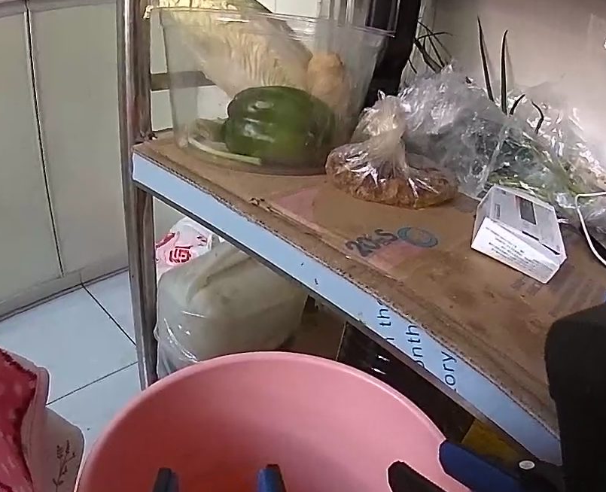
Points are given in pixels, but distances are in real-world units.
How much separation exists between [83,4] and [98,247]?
58.5 cm

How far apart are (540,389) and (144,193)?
0.468 metres

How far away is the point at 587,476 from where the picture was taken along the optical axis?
66 mm

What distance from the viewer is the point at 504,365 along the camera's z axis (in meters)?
0.247

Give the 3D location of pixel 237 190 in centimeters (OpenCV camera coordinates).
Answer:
(-5.5, -4.9, 39.9)

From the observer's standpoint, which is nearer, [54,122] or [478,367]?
[478,367]

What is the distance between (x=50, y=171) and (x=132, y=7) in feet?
1.892

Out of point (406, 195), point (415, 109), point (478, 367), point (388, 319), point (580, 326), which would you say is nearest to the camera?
point (580, 326)

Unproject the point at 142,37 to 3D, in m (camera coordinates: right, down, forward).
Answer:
(-0.160, -0.240, 0.456)

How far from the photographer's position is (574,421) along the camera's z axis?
70 millimetres

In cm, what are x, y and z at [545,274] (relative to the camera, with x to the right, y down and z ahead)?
(18.3, 1.1, 31.8)

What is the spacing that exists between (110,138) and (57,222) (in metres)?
0.224

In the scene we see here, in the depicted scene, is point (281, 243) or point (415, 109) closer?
point (281, 243)

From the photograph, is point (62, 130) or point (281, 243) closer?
point (281, 243)

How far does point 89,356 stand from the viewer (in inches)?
34.46

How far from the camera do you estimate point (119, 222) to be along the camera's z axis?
106.8cm

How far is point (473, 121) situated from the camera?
437 millimetres

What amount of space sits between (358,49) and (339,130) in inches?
3.45

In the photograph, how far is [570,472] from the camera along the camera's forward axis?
0.229ft

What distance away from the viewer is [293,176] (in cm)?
43.6

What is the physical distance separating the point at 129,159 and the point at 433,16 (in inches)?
18.58

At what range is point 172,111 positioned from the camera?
1.525 ft

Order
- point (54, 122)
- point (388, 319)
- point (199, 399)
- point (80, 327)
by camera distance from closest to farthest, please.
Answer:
point (199, 399) → point (388, 319) → point (54, 122) → point (80, 327)
